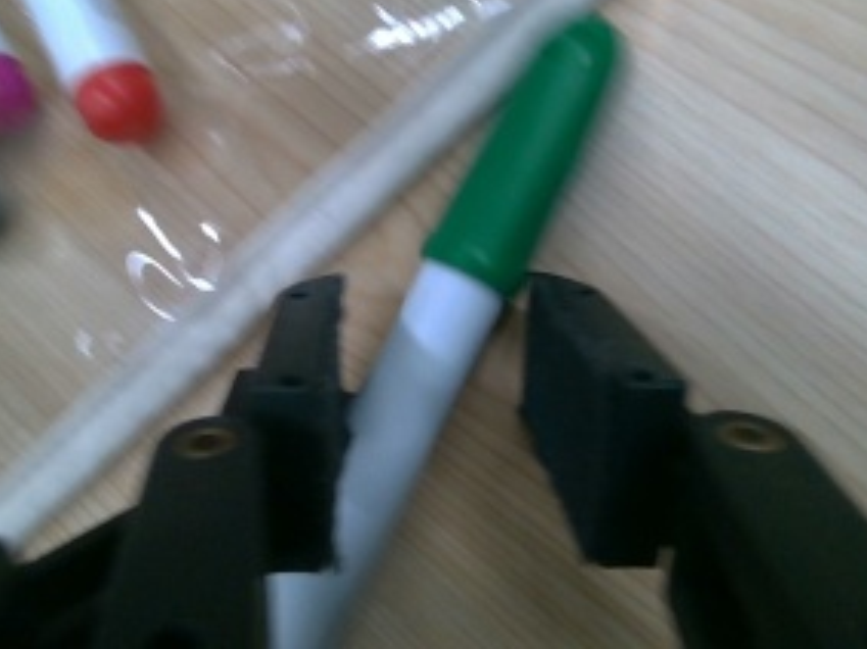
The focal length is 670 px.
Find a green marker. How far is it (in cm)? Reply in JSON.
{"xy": [497, 221], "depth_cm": 10.1}
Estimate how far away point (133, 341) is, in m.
0.12
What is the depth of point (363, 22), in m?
0.12
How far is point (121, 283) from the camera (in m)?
0.12
